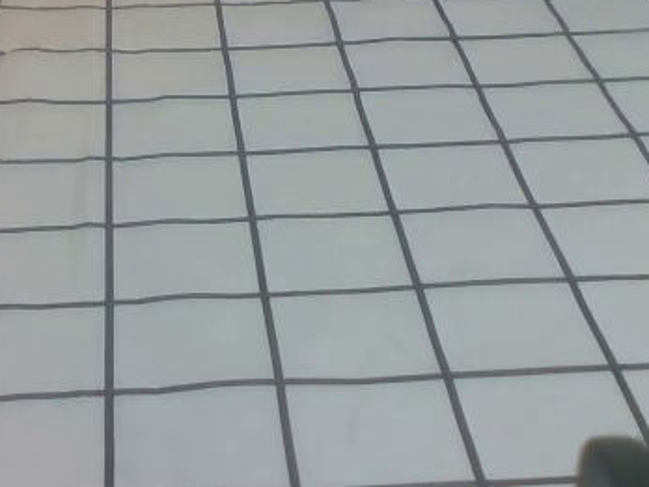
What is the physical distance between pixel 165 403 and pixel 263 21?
0.760 feet

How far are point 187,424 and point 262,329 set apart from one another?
4.4cm

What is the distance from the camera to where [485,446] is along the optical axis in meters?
0.30

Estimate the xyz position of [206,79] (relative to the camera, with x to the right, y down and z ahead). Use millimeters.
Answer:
(-47, -65, 448)

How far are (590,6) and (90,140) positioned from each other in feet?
0.77

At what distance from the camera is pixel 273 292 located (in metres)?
0.35

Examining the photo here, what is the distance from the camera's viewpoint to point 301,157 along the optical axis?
0.41 m

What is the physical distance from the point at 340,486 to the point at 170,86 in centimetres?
20.9

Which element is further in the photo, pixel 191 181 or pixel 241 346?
pixel 191 181

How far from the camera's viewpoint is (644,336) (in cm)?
34.1

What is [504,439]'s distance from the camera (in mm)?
305

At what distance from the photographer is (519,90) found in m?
0.45

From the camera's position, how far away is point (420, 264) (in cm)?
36.2

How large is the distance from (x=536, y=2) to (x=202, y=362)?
0.27m

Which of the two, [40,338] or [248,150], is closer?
[40,338]

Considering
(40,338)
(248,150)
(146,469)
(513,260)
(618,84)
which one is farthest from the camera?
(618,84)

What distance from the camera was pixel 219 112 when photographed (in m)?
0.43

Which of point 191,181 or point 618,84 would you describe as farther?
point 618,84

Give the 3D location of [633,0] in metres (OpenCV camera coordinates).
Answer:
(0.135, -0.106, 0.520)

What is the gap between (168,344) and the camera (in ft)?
1.07

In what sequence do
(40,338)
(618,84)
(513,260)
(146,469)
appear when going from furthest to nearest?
(618,84) > (513,260) > (40,338) > (146,469)

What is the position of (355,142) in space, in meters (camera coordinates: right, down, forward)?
(0.011, -0.037, 0.417)

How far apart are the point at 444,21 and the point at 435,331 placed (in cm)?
20.1
